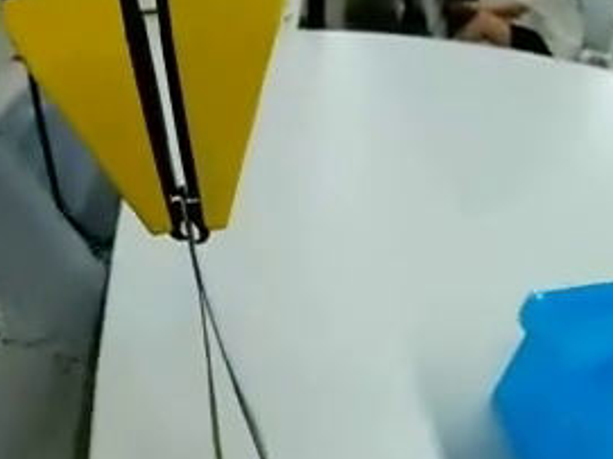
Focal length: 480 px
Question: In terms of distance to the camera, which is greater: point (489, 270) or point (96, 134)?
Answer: Point (489, 270).

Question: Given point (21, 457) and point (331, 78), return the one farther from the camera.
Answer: Point (331, 78).

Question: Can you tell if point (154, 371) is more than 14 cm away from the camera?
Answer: Yes.

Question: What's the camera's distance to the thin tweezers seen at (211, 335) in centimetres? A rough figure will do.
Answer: Approx. 20 cm.

